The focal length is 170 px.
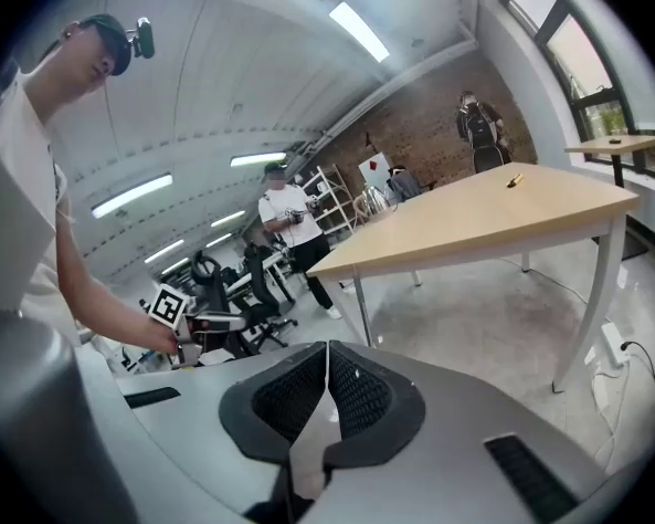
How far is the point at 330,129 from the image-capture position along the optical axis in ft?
9.103

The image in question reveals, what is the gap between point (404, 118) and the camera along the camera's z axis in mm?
2236

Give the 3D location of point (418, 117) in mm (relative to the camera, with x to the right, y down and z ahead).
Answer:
(1541, -2452, 2112)

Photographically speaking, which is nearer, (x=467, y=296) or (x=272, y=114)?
(x=467, y=296)

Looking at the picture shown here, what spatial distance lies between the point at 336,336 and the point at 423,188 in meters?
2.386

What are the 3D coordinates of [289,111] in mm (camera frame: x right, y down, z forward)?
(-579, -2350, 2050)

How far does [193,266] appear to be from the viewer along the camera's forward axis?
2.136 feet

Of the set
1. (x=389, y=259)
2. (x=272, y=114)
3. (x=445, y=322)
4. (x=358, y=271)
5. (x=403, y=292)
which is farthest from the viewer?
(x=272, y=114)

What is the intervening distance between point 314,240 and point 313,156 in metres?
3.075

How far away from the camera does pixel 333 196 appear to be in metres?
3.287

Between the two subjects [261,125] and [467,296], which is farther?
[261,125]

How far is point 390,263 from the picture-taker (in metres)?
0.411

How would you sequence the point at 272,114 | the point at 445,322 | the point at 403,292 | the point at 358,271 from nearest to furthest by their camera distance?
the point at 358,271 → the point at 445,322 → the point at 403,292 → the point at 272,114

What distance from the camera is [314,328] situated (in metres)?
1.552

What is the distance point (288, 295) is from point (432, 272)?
6.391ft

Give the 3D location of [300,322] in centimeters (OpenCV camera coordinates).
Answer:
(-29.6, 67.5, 179.7)

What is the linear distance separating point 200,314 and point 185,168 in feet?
9.707

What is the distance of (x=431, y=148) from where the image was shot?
227.2 centimetres

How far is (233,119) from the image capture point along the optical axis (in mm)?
1650

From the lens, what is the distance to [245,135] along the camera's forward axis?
80.97 inches

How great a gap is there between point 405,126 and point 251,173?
10.576 ft

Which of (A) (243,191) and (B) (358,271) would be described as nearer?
(B) (358,271)

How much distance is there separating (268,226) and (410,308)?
1299 millimetres
